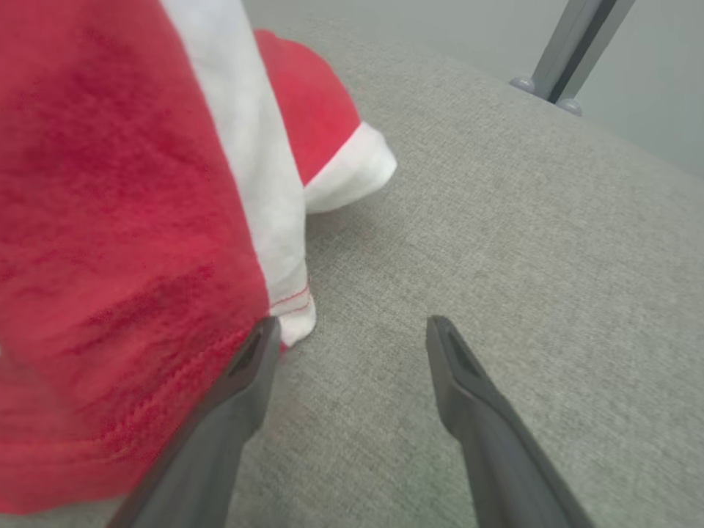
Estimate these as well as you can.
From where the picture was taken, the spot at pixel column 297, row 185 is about 9.5 centimeters away.
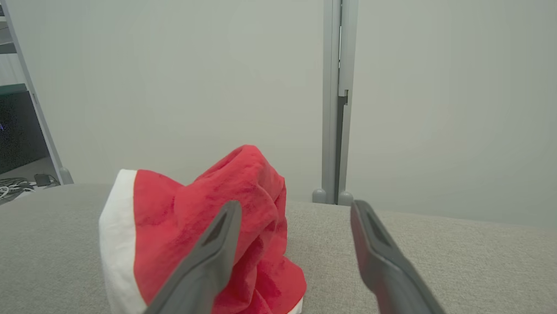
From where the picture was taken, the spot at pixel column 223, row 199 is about 14.4 centimeters away.
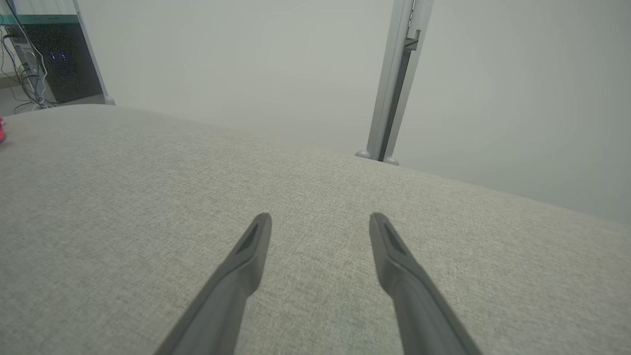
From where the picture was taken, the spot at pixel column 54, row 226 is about 14.4 centimeters away.
